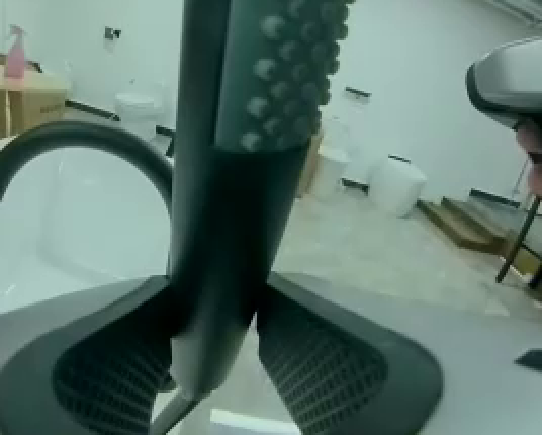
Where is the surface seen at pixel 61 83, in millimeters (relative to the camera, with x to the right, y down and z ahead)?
(-839, -509, 961)

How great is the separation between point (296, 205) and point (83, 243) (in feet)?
5.960

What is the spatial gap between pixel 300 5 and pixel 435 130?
152.23 inches

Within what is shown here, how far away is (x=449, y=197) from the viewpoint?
3687mm

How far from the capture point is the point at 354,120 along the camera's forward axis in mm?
3218

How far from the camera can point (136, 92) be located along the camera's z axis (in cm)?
269.1

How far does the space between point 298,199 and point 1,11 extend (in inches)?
140.19

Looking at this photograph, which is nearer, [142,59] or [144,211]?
[144,211]

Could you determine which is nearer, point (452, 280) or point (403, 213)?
point (452, 280)

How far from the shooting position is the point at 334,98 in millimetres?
3105

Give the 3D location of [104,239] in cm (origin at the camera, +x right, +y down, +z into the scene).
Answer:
(-58.1, 10.2, 100.2)

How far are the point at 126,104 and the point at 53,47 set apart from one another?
1.631 m

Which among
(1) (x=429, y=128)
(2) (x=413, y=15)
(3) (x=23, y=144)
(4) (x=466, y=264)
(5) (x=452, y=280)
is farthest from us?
(1) (x=429, y=128)

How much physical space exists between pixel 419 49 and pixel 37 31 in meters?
4.430

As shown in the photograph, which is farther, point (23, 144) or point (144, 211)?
point (144, 211)

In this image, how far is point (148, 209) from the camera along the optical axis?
1.019m

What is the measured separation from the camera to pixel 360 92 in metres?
3.074

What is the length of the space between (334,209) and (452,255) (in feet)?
3.510

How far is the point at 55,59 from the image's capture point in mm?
2710

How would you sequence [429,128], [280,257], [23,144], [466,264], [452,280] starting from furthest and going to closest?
[429,128]
[466,264]
[452,280]
[280,257]
[23,144]

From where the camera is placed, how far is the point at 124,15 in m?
2.588

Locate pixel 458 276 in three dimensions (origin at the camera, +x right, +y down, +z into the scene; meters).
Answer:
(1.377, 0.477, 2.243)

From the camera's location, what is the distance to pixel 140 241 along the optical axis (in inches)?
40.46
